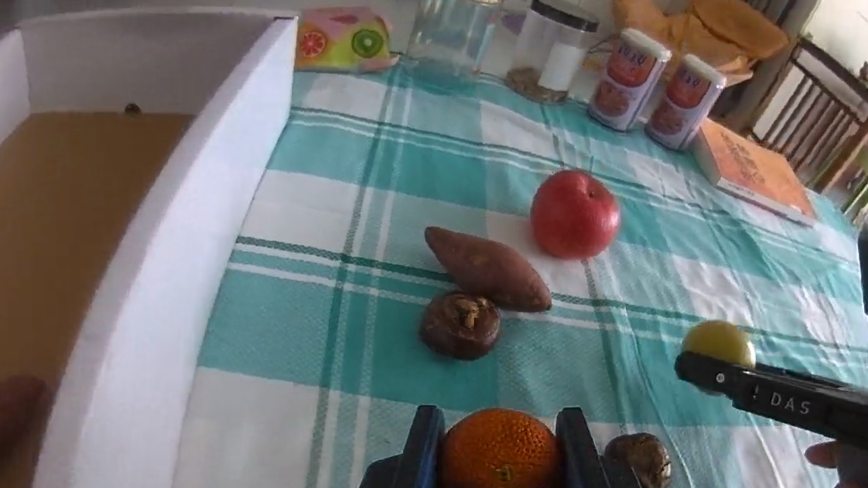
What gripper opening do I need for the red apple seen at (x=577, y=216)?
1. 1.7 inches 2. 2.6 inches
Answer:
2.
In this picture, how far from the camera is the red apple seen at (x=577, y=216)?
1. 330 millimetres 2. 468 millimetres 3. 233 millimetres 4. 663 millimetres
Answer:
1.
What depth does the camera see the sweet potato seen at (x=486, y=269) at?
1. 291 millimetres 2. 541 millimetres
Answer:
1.
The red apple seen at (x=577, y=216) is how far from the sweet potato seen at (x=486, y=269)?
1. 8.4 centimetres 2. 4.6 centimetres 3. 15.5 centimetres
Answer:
1.
